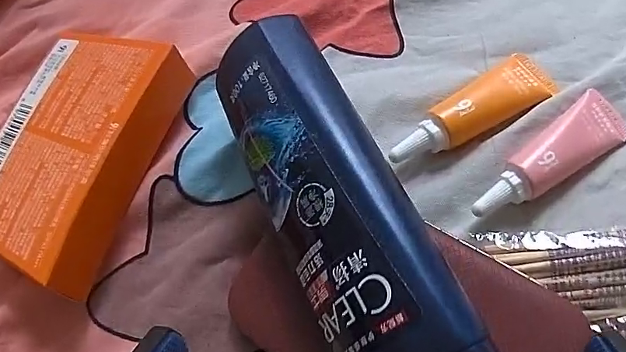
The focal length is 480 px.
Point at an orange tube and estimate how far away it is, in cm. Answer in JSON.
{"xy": [484, 111], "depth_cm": 16.8}
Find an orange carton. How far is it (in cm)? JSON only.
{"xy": [79, 154], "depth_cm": 14.4}
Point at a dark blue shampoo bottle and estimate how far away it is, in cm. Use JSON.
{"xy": [355, 240], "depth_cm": 11.0}
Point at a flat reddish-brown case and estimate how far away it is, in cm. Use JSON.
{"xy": [542, 339], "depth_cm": 12.8}
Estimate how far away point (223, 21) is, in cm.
19.8
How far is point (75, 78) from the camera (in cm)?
16.0
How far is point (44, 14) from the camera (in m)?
0.20
